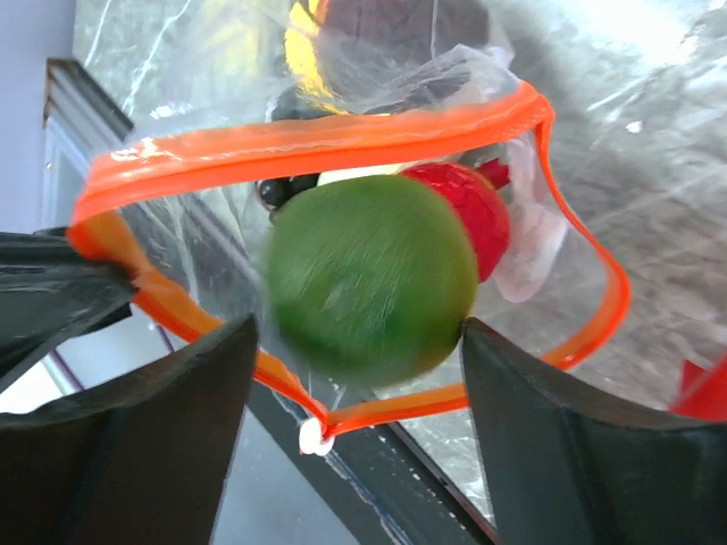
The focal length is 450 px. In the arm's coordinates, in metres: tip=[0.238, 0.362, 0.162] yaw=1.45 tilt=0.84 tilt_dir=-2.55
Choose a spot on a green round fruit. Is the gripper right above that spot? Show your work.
Green round fruit: pixel (372, 263)
Spot straight below the gripper: (356, 325)
Offset right in the picture ≈ 0.013 m
Offset up in the picture ≈ 0.026 m
Picture right, in the arm's axes = (cos(yaw), sin(yaw)) = (cos(1.45), sin(1.45)) = (0.121, 0.993)
Picture up, in the arm's axes = (-sin(yaw), cos(yaw)) = (-0.993, 0.121)
Move = offset right × picture right + offset up × picture up = 0.013 × (0.121, 0.993) + 0.026 × (-0.993, 0.121) = (-0.024, 0.016) m
Target = tip + move = (0.238, 0.362) + (-0.024, 0.016) = (0.214, 0.378) m
Length of the move = √((-0.024)² + 0.016²) = 0.029 m
Lined up (within 0.02 m)? 0.029 ≥ 0.02, so no
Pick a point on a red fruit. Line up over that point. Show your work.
Red fruit: pixel (470, 193)
Spot straight below the gripper: (356, 325)
Offset right in the picture ≈ 0.001 m
Offset up in the picture ≈ 0.037 m
Picture right, in the arm's axes = (cos(yaw), sin(yaw)) = (cos(1.45), sin(1.45)) = (0.121, 0.993)
Picture up, in the arm's axes = (-sin(yaw), cos(yaw)) = (-0.993, 0.121)
Move = offset right × picture right + offset up × picture up = 0.001 × (0.121, 0.993) + 0.037 × (-0.993, 0.121) = (-0.037, 0.005) m
Target = tip + move = (0.238, 0.362) + (-0.037, 0.005) = (0.201, 0.367) m
Length of the move = √((-0.037)² + 0.005²) = 0.037 m
Lined up to begin with (within 0.02 m)? 0.037 ≥ 0.02, so no
